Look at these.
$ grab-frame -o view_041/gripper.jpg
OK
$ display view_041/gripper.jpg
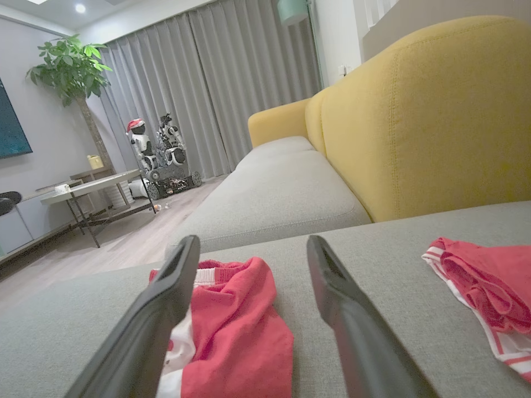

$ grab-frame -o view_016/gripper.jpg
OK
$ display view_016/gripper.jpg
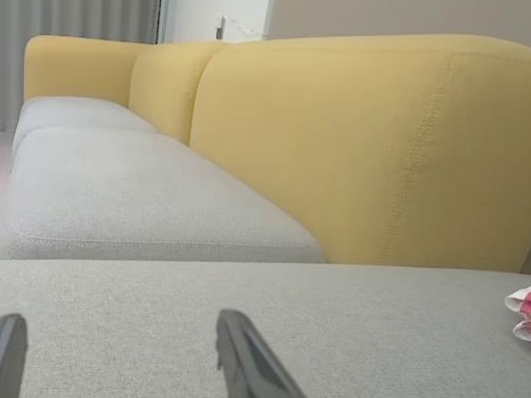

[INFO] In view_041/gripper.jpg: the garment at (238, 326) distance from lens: 21.1 centimetres
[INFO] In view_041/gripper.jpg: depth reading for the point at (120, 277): 49.6 centimetres
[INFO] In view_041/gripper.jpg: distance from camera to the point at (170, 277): 8.4 centimetres
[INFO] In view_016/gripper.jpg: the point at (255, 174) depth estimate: 129.6 centimetres
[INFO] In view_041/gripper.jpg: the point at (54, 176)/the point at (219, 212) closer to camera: the point at (219, 212)
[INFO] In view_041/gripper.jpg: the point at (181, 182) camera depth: 345.0 centimetres
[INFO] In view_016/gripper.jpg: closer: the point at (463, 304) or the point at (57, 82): the point at (463, 304)
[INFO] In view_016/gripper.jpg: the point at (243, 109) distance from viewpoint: 141.1 centimetres
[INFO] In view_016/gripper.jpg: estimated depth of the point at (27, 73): 273.3 centimetres
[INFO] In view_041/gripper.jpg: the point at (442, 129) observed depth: 53.1 centimetres
